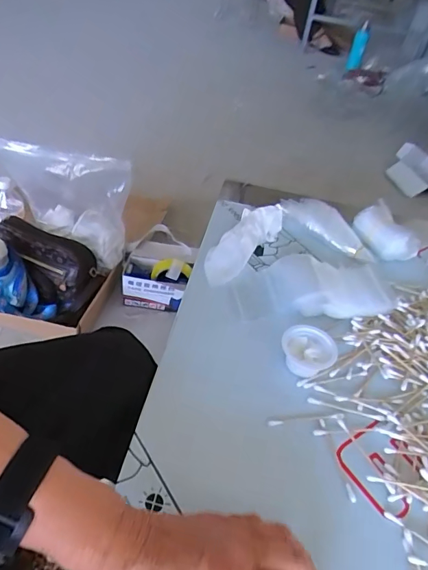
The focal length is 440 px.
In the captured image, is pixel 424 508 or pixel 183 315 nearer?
pixel 424 508

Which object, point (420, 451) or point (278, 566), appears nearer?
point (278, 566)

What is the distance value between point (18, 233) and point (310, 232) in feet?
2.280

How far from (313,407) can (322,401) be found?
0.039 ft

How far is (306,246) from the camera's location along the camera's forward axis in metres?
0.585

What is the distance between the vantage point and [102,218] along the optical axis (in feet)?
3.306

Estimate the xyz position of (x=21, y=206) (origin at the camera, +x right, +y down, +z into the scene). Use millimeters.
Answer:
(-474, -193, 1077)

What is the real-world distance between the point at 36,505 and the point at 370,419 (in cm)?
29.6

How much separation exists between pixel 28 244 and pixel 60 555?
84.2 cm

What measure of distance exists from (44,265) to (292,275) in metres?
0.654

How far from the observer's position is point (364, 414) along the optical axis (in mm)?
413

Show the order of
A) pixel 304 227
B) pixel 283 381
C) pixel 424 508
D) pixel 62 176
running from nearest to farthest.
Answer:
1. pixel 424 508
2. pixel 283 381
3. pixel 304 227
4. pixel 62 176

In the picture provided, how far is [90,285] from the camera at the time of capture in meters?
1.045

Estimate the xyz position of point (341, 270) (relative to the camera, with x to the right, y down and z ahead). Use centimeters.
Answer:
(15.4, -1.8, 52.8)

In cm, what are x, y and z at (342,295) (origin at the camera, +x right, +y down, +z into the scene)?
(14.5, 1.2, 49.2)

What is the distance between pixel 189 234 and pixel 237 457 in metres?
1.166

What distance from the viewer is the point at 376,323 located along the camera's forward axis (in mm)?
488

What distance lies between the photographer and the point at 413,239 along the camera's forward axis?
0.568 m

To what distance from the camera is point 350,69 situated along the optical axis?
7.954 ft

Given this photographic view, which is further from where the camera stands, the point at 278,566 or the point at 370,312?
the point at 370,312

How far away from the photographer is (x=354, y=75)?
2.367 metres

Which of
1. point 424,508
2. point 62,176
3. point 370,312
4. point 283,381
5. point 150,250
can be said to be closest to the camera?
point 424,508

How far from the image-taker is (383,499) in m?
0.358
